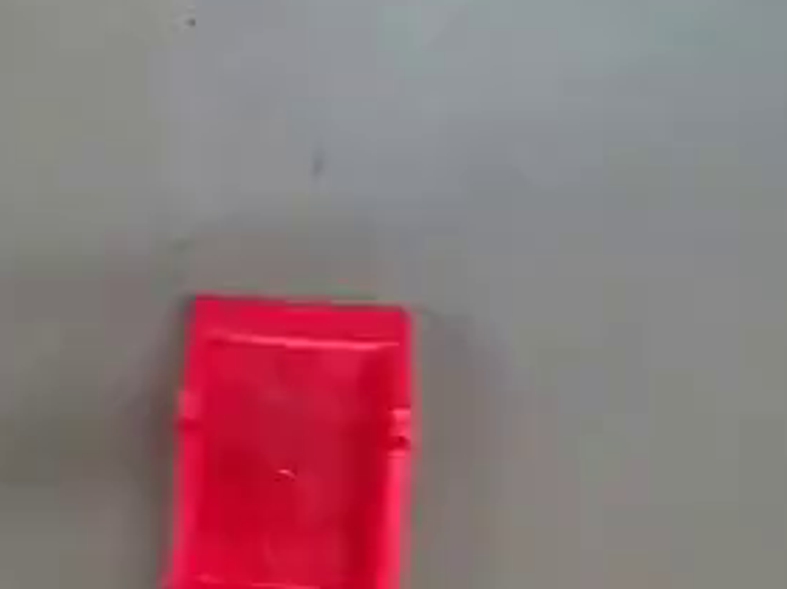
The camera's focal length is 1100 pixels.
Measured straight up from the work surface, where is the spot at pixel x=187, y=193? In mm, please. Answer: 0 millimeters
